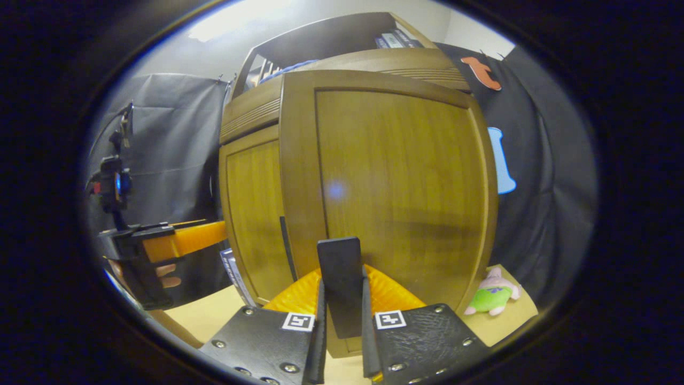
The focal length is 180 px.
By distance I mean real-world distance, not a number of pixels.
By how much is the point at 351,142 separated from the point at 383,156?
0.034m

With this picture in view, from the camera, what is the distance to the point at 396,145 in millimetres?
158

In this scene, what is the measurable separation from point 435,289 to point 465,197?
14.5cm

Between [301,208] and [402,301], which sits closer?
[402,301]

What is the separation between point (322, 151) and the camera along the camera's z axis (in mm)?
145

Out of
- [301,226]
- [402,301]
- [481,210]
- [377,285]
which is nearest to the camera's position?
[402,301]

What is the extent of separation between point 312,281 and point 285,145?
0.416 ft

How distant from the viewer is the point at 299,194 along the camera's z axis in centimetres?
14.0

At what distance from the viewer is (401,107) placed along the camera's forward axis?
15.5 centimetres

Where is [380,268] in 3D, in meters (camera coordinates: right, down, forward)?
(0.040, 0.085, 0.163)

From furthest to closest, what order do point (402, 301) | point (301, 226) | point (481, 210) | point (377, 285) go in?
1. point (481, 210)
2. point (301, 226)
3. point (377, 285)
4. point (402, 301)

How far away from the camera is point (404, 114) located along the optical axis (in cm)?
15.6

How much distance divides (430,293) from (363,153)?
224 millimetres

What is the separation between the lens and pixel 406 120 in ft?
0.514

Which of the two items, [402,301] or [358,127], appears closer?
[402,301]

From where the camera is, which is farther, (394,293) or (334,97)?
(334,97)

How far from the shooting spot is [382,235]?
0.163 m

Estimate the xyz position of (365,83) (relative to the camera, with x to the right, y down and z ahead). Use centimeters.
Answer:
(2.4, -13.7, 14.3)

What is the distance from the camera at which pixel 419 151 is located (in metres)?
0.160

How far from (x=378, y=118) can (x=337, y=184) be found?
0.283 feet

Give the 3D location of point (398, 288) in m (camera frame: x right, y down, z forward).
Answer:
(0.040, 0.074, 0.101)

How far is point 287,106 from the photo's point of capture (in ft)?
0.423
